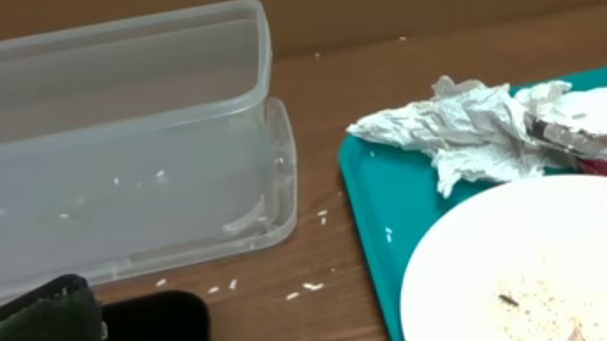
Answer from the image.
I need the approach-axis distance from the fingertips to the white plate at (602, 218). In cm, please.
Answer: Approx. 19.3 centimeters.
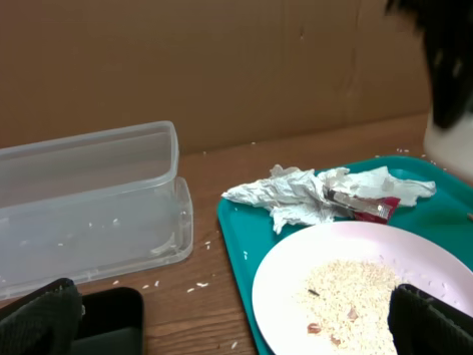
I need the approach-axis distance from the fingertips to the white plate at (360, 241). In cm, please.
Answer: Approx. 19.8 centimeters.
